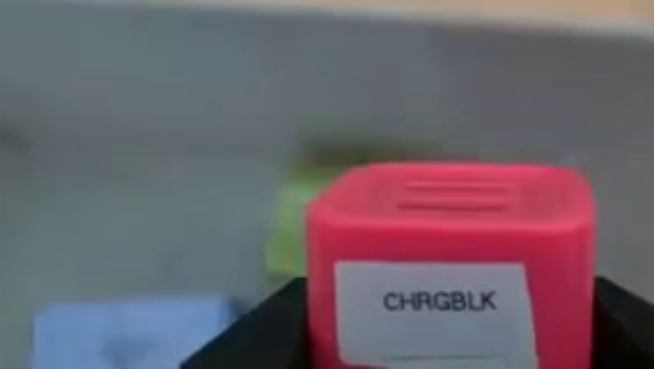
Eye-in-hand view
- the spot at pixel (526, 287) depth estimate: 77 mm
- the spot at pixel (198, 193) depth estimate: 204 mm
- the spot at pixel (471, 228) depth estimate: 78 mm
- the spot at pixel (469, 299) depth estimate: 78 mm
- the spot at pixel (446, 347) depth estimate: 80 mm
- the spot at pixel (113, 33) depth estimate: 142 mm
